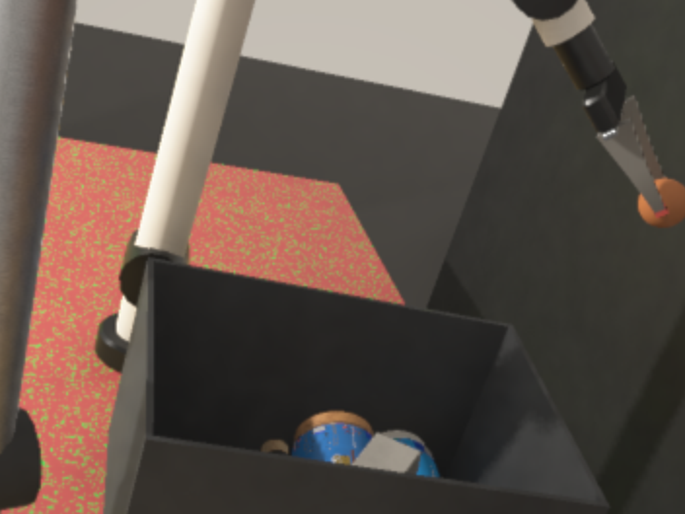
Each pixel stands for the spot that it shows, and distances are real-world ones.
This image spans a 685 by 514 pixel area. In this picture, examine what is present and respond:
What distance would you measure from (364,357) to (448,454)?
17.5 cm

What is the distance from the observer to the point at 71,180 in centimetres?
171.9

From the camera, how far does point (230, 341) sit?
3.760 feet

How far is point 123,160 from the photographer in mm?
1844

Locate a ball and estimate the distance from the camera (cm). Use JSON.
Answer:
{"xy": [672, 203], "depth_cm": 125.4}

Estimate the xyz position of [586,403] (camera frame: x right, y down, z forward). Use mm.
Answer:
(367, 222, 1651)

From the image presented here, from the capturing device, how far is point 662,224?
4.168ft

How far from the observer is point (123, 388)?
1096 mm

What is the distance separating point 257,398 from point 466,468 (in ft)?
0.816

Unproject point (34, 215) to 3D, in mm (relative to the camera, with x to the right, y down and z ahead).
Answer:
(-224, -30, 790)

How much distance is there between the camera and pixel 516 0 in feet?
3.833

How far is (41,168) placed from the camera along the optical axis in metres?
0.778

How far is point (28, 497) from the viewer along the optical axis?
893mm
